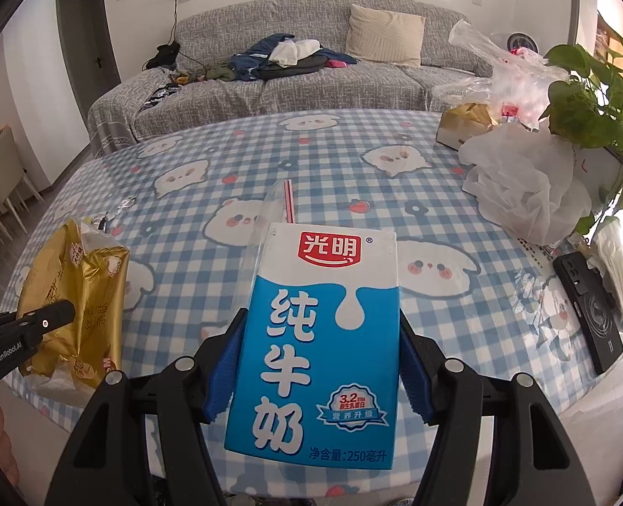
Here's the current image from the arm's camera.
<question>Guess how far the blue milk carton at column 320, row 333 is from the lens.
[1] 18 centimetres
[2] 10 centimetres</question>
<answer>2</answer>
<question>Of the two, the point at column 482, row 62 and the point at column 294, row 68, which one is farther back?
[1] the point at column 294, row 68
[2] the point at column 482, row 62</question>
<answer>2</answer>
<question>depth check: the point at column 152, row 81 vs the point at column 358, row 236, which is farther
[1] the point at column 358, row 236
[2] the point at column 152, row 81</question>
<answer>2</answer>
